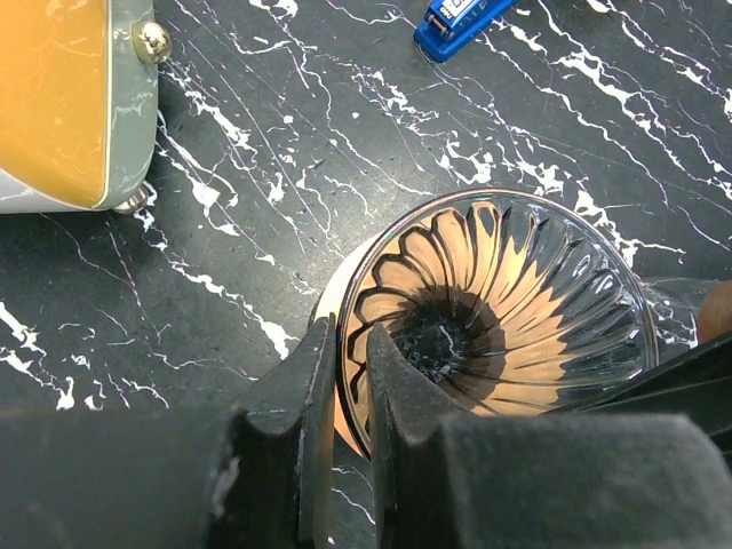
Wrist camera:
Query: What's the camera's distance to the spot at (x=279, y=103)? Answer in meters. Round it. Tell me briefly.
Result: About 0.32 m.
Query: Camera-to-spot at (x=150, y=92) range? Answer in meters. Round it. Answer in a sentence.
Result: It's roughly 0.27 m from the lens.
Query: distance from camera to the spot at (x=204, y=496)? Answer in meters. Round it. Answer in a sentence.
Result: It's 0.03 m away.
